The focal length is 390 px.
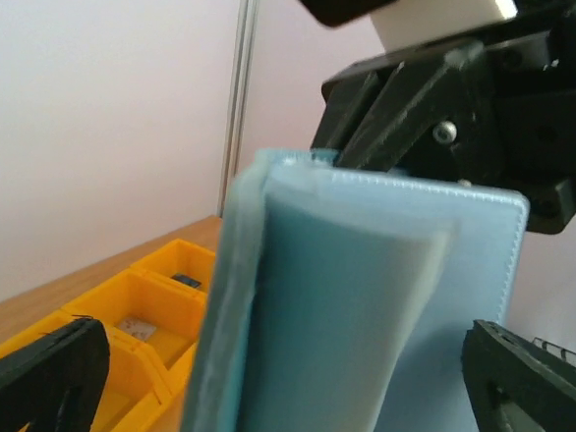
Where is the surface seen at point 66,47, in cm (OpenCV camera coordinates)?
(-31.4, -23.9, 53.0)

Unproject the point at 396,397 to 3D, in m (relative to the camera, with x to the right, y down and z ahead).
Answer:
(0.027, 0.046, 0.098)

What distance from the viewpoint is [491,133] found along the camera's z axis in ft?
0.403

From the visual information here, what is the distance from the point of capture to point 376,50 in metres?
0.710

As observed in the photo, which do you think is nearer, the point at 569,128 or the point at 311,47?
the point at 569,128

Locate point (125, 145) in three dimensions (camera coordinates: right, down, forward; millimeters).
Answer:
(-289, -125, 675)

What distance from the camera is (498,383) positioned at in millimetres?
81

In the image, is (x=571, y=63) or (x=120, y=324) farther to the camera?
(x=120, y=324)

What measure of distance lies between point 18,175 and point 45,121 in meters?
0.086

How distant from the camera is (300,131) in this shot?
835mm

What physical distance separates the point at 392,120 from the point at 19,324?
0.630 meters

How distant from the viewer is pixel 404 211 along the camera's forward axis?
89mm

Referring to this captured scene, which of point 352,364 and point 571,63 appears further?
point 571,63

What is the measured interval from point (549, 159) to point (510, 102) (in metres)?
0.022

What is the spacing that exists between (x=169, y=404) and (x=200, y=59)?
0.614m

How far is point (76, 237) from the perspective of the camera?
0.656 m

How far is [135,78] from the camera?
64.4 centimetres

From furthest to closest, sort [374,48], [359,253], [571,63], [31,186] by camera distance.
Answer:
[374,48]
[31,186]
[571,63]
[359,253]

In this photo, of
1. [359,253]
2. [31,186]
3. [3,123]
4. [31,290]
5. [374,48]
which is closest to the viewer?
[359,253]

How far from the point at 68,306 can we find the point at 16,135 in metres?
0.248

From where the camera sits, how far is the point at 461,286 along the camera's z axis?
94 mm

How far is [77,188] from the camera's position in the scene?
2.049 ft

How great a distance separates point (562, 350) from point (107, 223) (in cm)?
85.7
